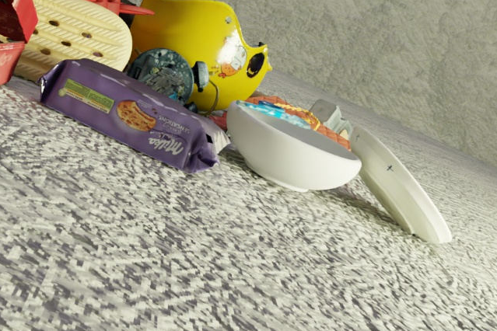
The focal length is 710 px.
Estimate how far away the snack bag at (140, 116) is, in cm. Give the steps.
Edge pixels: (45, 74), (217, 160)
Actual span ≈ 20.6 cm
Span in pixels = √((217 - 45)² + (160 - 74)²) = 192 px
Distance from the camera = focal length × actual span / span in pixels = 710 × 20.6 / 192 = 76.2 cm
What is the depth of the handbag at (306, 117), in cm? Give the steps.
Edge pixels: (248, 97), (349, 144)
Actual span ≈ 17.2 cm
Span in pixels = √((349 - 248)² + (144 - 97)²) = 111 px
Distance from the camera = focal length × actual span / span in pixels = 710 × 17.2 / 111 = 110.0 cm
